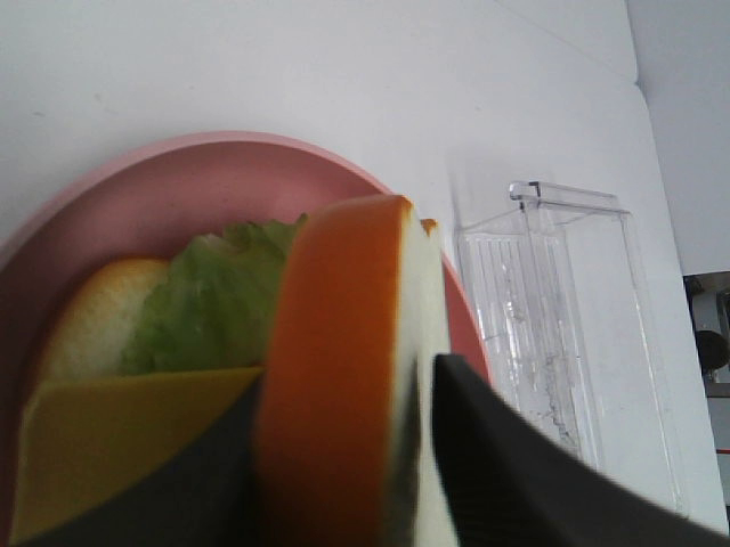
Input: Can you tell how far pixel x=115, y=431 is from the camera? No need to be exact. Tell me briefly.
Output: Roughly 12cm.
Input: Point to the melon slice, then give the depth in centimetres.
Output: I can't see the melon slice here.
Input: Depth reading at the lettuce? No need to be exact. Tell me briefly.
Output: 15cm, roughly.
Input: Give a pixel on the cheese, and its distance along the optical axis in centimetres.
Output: x=115, y=446, 12cm
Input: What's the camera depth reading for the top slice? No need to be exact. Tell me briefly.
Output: Looks like 8cm.
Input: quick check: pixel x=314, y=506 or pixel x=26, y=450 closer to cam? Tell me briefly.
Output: Pixel x=314, y=506, it seems.
